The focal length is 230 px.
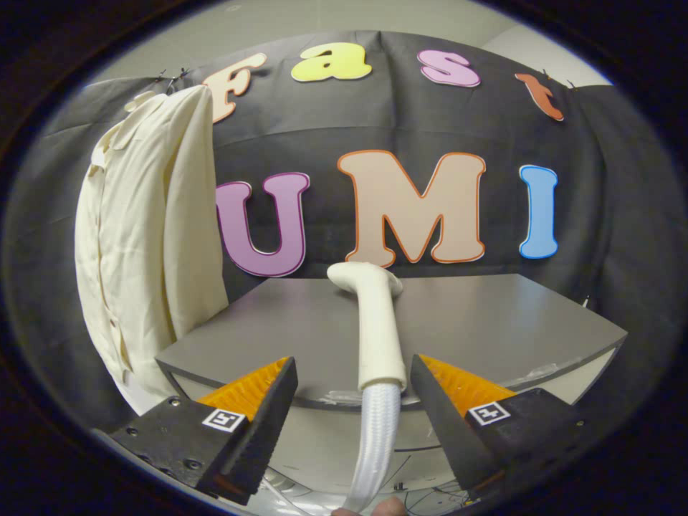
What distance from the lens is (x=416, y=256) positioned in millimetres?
574

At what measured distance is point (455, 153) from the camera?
50.1cm

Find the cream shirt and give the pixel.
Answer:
(142, 236)

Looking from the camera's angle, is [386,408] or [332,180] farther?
[332,180]

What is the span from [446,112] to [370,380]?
0.699 meters

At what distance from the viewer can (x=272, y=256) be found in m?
0.636

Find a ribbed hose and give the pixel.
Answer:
(373, 443)

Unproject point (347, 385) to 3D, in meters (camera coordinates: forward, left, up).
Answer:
(0.155, -0.002, -0.111)

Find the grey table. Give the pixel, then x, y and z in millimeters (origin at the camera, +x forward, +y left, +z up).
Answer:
[501,322], at (219, -183, -85)

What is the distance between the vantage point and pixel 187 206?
0.245m

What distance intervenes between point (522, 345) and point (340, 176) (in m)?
0.535

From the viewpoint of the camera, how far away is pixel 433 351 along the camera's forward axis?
0.613 feet

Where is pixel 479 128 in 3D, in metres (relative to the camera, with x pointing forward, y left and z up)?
(0.475, -0.366, 0.421)

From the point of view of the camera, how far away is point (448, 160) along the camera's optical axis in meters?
0.508

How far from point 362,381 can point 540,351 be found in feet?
0.564

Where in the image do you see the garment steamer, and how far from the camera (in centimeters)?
[376,322], 20.1 centimeters

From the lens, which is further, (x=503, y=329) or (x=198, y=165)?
(x=198, y=165)

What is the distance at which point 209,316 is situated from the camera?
29.1 cm

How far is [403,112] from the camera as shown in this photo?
49.1 cm

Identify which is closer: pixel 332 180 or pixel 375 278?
pixel 375 278

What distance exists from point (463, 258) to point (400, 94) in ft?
1.807
